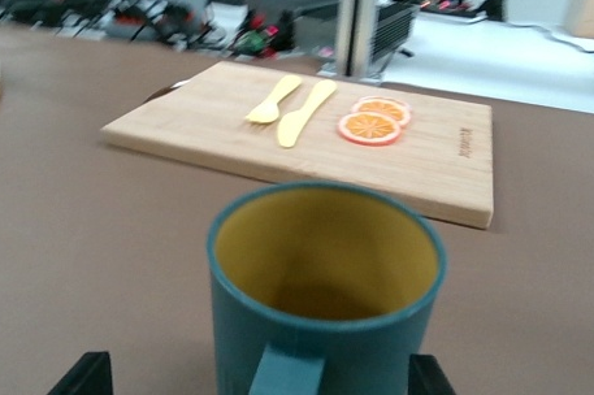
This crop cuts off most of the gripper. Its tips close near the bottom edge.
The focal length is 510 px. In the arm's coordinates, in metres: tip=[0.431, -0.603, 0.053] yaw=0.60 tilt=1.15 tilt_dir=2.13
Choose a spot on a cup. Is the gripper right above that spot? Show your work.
Cup: at (326, 330)
Going straight down, the gripper lands at: (259, 383)
Gap right in the picture ≈ 0.019 m
Gap up in the picture ≈ -0.008 m (measured parallel to the ground, though from here the point appears above the landing spot)
Picture right, in the arm's axes = (cos(yaw), sin(yaw)) = (cos(0.60), sin(0.60)) = (0.825, 0.565)
Picture up, in the arm's axes = (-sin(yaw), cos(yaw)) = (-0.565, 0.825)
Move = gap right * picture right + gap up * picture up = 0.019 * (0.825, 0.565) + (-0.008) * (-0.565, 0.825) = (0.020, 0.004) m
New position = tip + move = (0.431, -0.603) + (0.020, 0.004) = (0.451, -0.599) m
Length of the move = sqrt(0.020^2 + 0.004^2) = 0.02040 m
Lined up (within 0.02 m)? 0.02040 >= 0.02, so no
